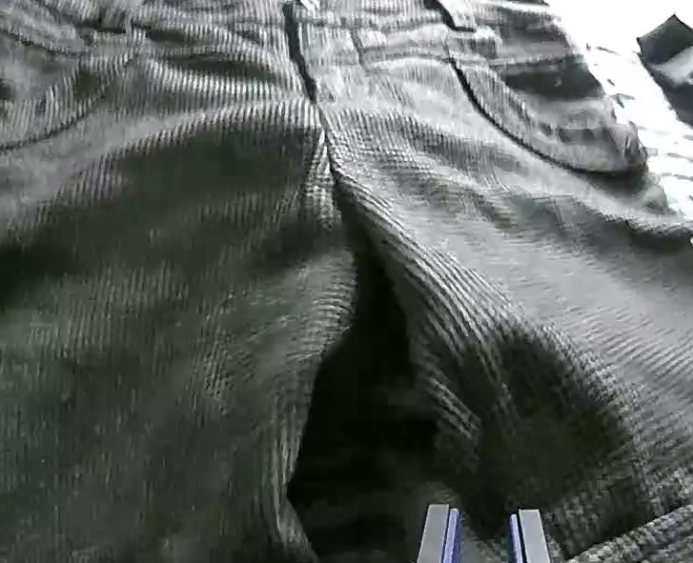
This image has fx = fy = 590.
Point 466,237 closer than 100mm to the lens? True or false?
False
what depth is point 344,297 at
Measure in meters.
About 0.211m
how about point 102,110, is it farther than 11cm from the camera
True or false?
True
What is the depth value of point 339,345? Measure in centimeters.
About 21.1cm
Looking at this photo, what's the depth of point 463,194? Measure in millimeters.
About 258mm
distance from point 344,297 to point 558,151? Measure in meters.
About 0.168m
